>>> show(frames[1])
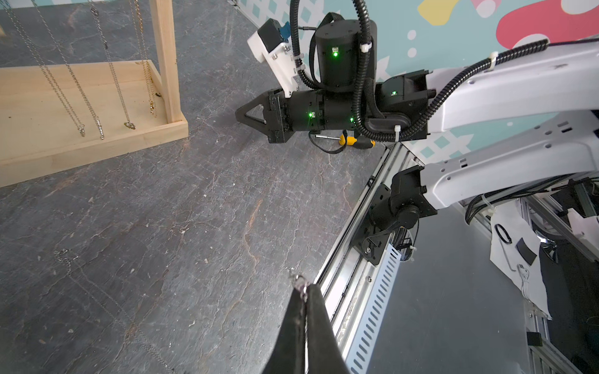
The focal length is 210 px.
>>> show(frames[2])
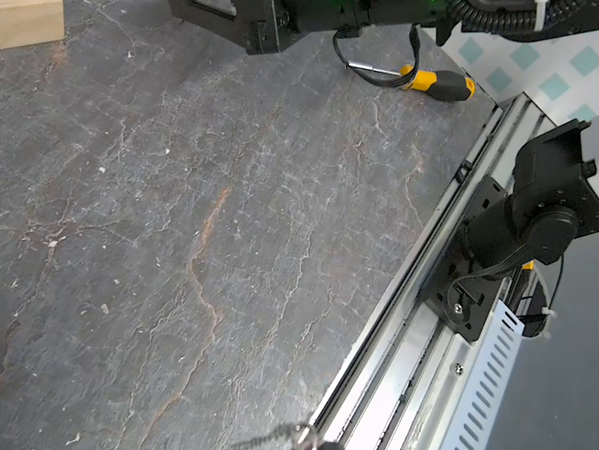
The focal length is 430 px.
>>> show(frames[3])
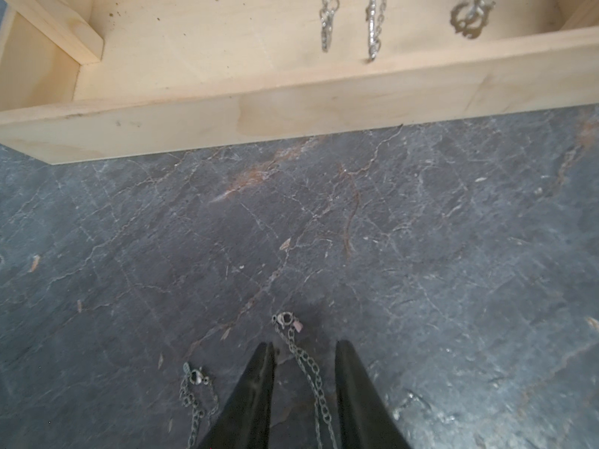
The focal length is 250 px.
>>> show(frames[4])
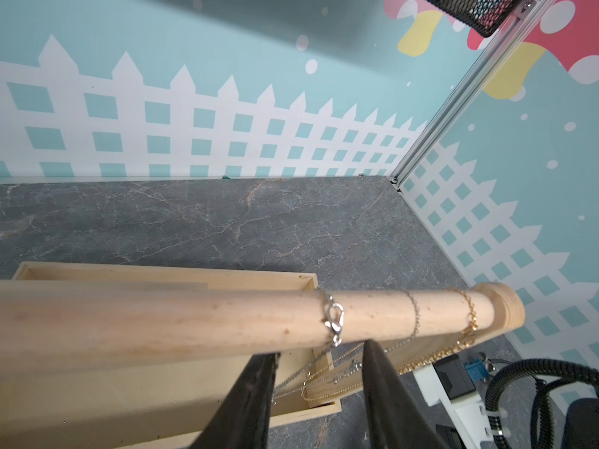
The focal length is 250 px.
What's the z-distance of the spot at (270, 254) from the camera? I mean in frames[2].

14.2 inches from the camera.

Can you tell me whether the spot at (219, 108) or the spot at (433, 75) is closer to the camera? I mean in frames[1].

Should be the spot at (433, 75).

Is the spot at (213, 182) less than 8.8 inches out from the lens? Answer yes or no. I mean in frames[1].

no

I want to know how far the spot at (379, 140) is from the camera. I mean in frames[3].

About 5.1 inches from the camera.

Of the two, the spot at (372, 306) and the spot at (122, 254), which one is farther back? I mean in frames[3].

My answer is the spot at (122, 254).

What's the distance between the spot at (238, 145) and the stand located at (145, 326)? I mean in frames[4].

Straight line: 16.4 inches.

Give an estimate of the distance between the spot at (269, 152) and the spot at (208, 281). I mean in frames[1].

Roughly 10.1 inches in a straight line.

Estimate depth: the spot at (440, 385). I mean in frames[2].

About 14.7 inches.

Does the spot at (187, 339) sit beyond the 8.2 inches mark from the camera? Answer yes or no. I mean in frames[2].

yes

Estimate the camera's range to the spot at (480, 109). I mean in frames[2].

22.9 inches or so.

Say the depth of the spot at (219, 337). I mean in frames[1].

Looks like 11.1 inches.

